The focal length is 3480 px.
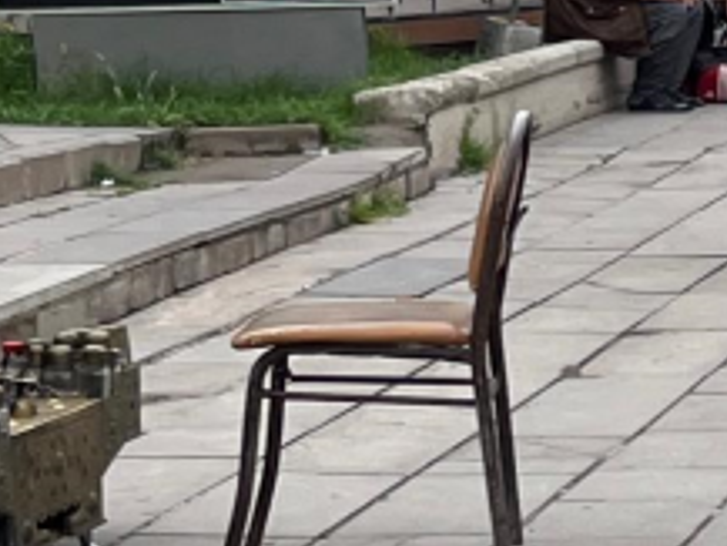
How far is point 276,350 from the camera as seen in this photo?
6.96 m

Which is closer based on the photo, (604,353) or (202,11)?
(604,353)

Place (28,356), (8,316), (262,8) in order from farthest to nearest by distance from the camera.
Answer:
(262,8)
(8,316)
(28,356)

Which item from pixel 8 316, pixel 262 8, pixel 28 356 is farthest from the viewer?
pixel 262 8

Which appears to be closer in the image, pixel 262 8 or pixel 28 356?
pixel 28 356

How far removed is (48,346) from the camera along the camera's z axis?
743cm

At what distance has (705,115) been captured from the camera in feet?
56.8

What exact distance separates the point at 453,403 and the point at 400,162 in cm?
693

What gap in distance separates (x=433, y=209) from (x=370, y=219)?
49 cm

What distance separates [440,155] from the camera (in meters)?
14.6

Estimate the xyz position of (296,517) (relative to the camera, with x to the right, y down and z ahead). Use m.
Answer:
(-0.15, 0.53, 7.62)

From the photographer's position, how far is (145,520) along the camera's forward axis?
7.67 meters

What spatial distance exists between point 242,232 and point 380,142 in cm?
250

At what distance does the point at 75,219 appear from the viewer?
11971 mm

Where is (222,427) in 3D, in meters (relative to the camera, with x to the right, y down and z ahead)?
(-0.36, 0.39, 8.82)

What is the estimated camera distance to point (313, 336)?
6850mm

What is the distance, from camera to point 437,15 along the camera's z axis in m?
18.3

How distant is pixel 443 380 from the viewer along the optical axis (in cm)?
767

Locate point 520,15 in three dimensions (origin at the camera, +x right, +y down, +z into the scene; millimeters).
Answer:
(839, -1374, 18575)

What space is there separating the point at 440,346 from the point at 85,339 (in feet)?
3.21

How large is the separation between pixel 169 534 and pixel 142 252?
11.2ft

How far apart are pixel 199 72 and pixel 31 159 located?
2.42m
